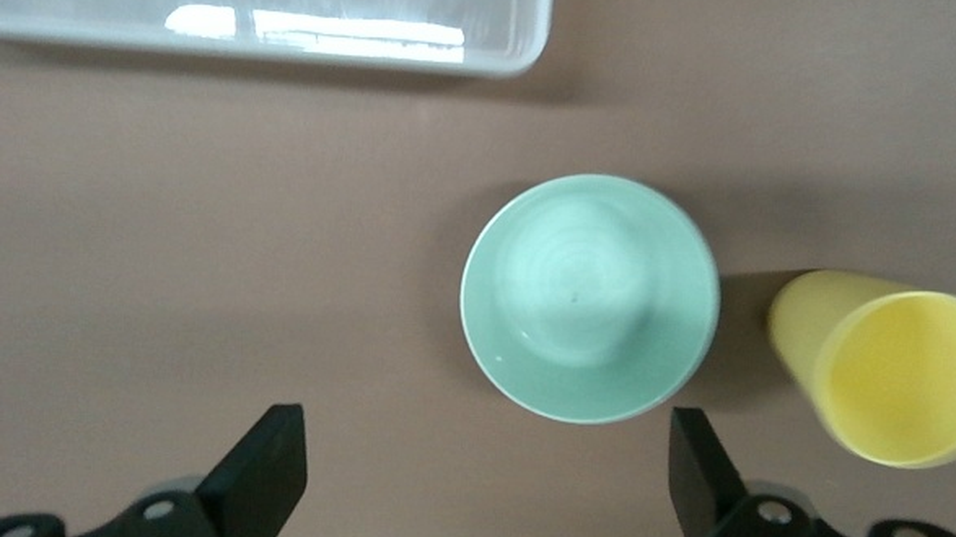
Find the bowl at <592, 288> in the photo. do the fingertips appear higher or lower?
In the photo, the fingertips appear lower than the bowl at <592, 288>.
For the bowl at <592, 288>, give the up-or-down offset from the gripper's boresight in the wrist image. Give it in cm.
The bowl is 0.4 centimetres up.
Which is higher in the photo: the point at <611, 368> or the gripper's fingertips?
The point at <611, 368> is higher in the photo.
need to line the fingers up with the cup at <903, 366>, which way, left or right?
Hmm, right.
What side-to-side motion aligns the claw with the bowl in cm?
Looks like 4.5 centimetres to the right.
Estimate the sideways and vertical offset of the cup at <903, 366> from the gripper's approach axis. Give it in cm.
You'd move 19.2 centimetres to the right and 2.7 centimetres down.
